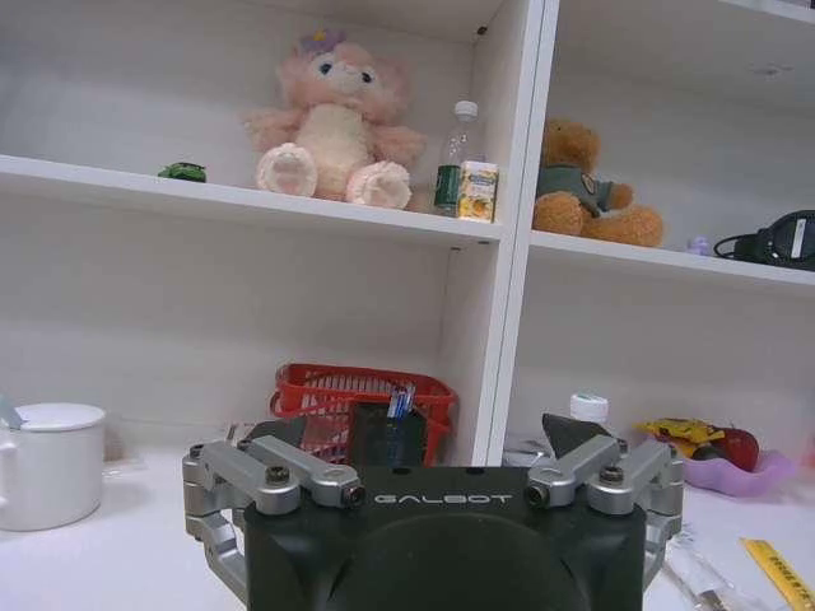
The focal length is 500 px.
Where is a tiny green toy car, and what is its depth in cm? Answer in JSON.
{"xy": [182, 171], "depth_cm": 55.7}
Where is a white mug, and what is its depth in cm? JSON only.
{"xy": [50, 463], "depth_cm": 44.8}
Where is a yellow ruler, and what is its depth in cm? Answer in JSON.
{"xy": [779, 573], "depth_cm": 52.1}
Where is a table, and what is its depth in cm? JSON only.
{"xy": [141, 560], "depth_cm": 42.2}
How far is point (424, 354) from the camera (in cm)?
84.5
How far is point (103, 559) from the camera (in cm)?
41.8
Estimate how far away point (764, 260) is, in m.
0.771
